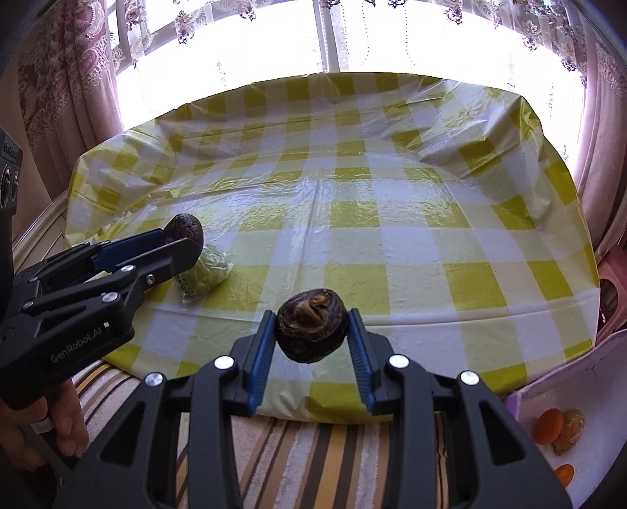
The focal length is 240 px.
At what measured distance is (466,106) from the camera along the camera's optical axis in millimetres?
313

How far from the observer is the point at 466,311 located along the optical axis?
0.17 meters

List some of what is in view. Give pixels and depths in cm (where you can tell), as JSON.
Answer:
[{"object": "striped cloth", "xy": [297, 450], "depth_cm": 11.8}, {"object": "white-and-pink box", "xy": [568, 422]}]

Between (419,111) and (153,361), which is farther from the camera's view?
(419,111)

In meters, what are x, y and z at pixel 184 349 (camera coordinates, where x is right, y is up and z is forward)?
(-0.111, -0.079, 0.177)

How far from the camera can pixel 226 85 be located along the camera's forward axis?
510 millimetres

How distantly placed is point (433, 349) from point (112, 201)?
0.64 m

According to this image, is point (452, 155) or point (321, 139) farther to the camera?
point (321, 139)

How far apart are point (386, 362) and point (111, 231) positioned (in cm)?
51.1

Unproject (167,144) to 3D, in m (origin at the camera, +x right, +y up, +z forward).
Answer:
(-0.394, 0.308, 0.516)

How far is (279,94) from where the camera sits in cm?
50.3

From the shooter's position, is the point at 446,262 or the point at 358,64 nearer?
the point at 446,262

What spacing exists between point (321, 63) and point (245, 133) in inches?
12.70

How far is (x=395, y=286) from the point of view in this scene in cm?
19.9

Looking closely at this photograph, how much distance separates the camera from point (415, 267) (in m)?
0.21

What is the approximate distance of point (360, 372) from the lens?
0.08 meters

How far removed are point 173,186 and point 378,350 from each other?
0.52 m

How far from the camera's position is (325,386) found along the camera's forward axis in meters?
0.15
